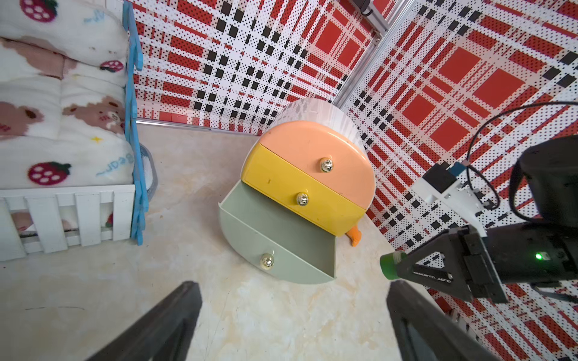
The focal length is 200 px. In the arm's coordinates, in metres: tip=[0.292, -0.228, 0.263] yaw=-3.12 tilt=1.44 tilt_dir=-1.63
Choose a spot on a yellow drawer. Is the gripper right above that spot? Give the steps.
Yellow drawer: at (269, 174)
Where the gripper would land: below the picture
Gap right in the picture ≈ 0.019 m
Gap up in the picture ≈ 0.239 m
Picture right, in the arm's axes = (cos(yaw), sin(yaw)) = (cos(-3.12), sin(-3.12)) = (-1.000, -0.022)
Picture up, in the arm's axes = (-sin(yaw), cos(yaw)) = (0.022, -1.000)
Move = gap right · picture right + gap up · picture up = 0.019 · (-1.000, -0.022) + 0.239 · (0.022, -1.000) = (-0.014, -0.239) m
Target = tip + move = (0.292, -0.228) + (-0.014, -0.239) = (0.278, -0.467) m
Length of the move = √((-0.014)² + (-0.239)²) = 0.239 m
Lined up (within 0.02 m)? 0.239 ≥ 0.02, so no
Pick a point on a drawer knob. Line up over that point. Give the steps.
Drawer knob: at (268, 260)
Where the gripper would land: below the picture
Gap right in the picture ≈ 0.061 m
Gap up in the picture ≈ 0.143 m
Picture right, in the arm's axes = (cos(yaw), sin(yaw)) = (cos(-3.12), sin(-3.12)) = (-1.000, -0.022)
Picture up, in the arm's axes = (-sin(yaw), cos(yaw)) = (0.022, -1.000)
Move = gap right · picture right + gap up · picture up = 0.061 · (-1.000, -0.022) + 0.143 · (0.022, -1.000) = (-0.058, -0.144) m
Target = tip + move = (0.292, -0.228) + (-0.058, -0.144) = (0.234, -0.372) m
Length of the move = √((-0.058)² + (-0.144)²) = 0.155 m
Lined up before moving (within 0.02 m)? 0.155 ≥ 0.02, so no
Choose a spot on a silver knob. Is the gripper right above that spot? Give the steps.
Silver knob: at (302, 197)
Where the gripper would land: below the picture
Gap right in the picture ≈ 0.081 m
Gap up in the picture ≈ 0.216 m
Picture right, in the arm's axes = (cos(yaw), sin(yaw)) = (cos(-3.12), sin(-3.12)) = (-1.000, -0.022)
Picture up, in the arm's axes = (-sin(yaw), cos(yaw)) = (0.022, -1.000)
Move = gap right · picture right + gap up · picture up = 0.081 · (-1.000, -0.022) + 0.216 · (0.022, -1.000) = (-0.076, -0.218) m
Target = tip + move = (0.292, -0.228) + (-0.076, -0.218) = (0.216, -0.446) m
Length of the move = √((-0.076)² + (-0.218)²) = 0.231 m
Lined up (within 0.02 m)? 0.231 ≥ 0.02, so no
